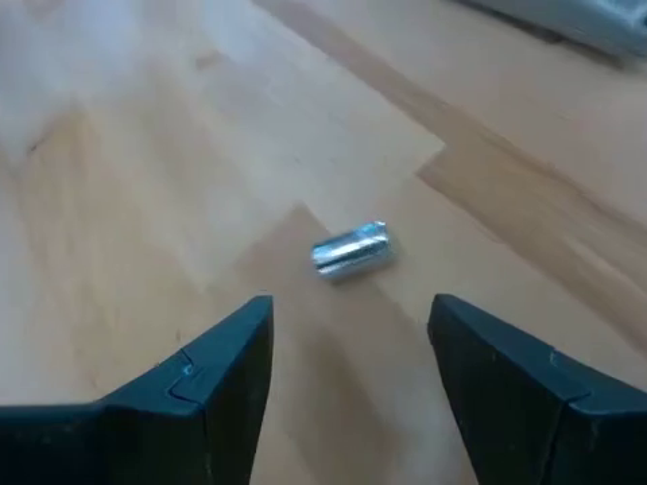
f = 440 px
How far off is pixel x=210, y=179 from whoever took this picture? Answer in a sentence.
In this image, the depth of pixel x=210, y=179 is roughly 15.6 centimeters.
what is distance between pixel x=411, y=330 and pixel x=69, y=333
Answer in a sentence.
Pixel x=411, y=330 and pixel x=69, y=333 are 11.7 centimeters apart.
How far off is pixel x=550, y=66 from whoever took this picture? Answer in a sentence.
In this image, the depth of pixel x=550, y=66 is roughly 12.8 centimeters.
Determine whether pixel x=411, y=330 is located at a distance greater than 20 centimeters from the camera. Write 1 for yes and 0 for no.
0
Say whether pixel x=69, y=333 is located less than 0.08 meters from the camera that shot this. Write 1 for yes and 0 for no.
0
